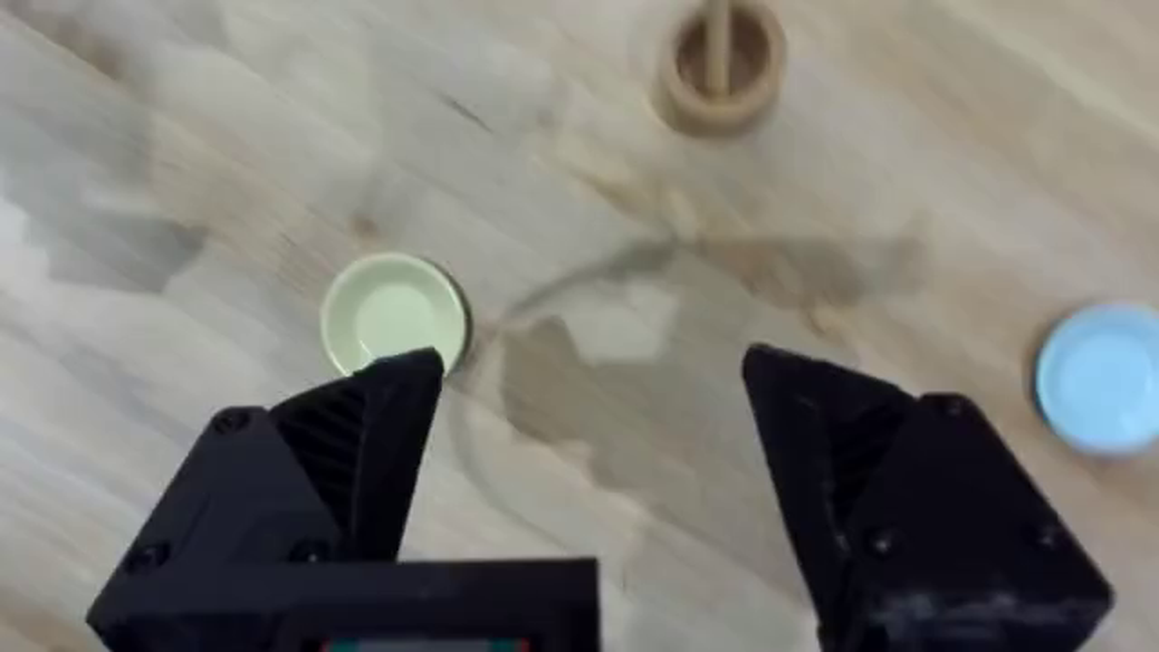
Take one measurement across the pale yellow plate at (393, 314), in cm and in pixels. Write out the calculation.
Physical span ~ 8.2 cm
Opposite edges: (321, 312), (469, 315)
Apparent span = sqrt((469 - 321)**2 + (315 - 312)**2) = 148 px
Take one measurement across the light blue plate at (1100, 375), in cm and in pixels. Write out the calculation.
Physical span ~ 8.0 cm
Opposite edges: (1094, 305), (1094, 453)
Apparent span = 453 - 305 = 148 px
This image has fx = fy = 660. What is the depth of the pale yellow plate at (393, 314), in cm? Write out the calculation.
Distance from the camera = focal length * physical span / apparent span = 660 * 8.2 / 148 = 36.6 cm
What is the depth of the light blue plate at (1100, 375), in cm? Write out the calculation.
Distance from the camera = focal length * physical span / apparent span = 660 * 8.0 / 148 = 35.7 cm
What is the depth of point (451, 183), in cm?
36.7
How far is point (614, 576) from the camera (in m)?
0.380
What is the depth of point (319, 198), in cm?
37.0
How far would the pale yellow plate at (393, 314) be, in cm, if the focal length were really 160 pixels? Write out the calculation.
Distance from the camera = focal length * physical span / apparent span = 160 * 8.2 / 148 = 8.9 cm
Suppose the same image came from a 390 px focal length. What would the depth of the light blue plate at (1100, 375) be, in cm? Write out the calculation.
Distance from the camera = focal length * physical span / apparent span = 390 * 8.0 / 148 = 21.1 cm
